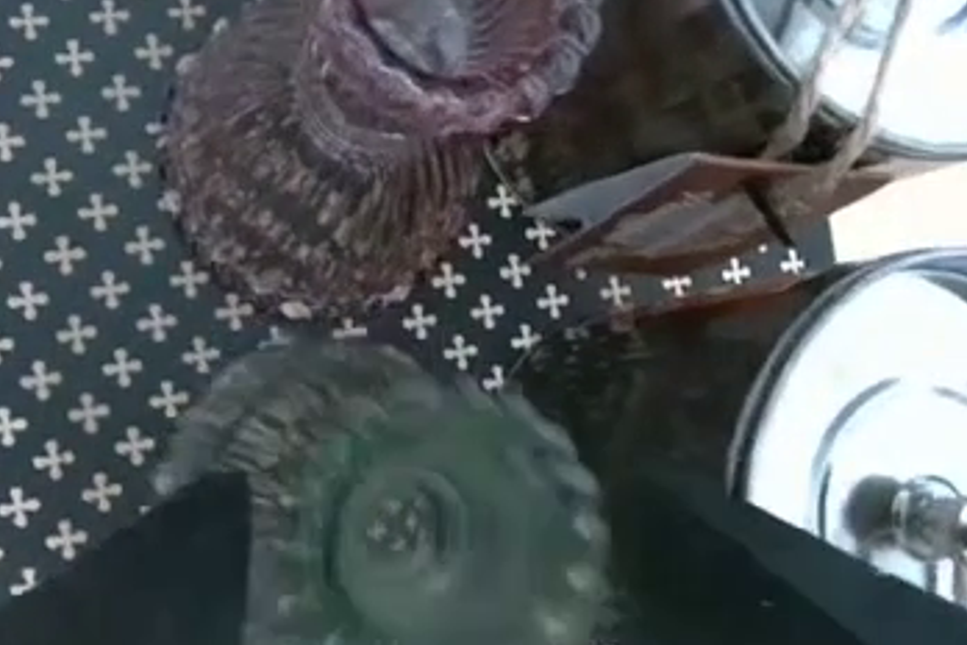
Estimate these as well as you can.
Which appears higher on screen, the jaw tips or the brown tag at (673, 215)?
the brown tag at (673, 215)
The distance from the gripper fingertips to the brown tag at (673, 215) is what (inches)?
2.4 in
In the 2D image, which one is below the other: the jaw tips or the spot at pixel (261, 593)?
the spot at pixel (261, 593)
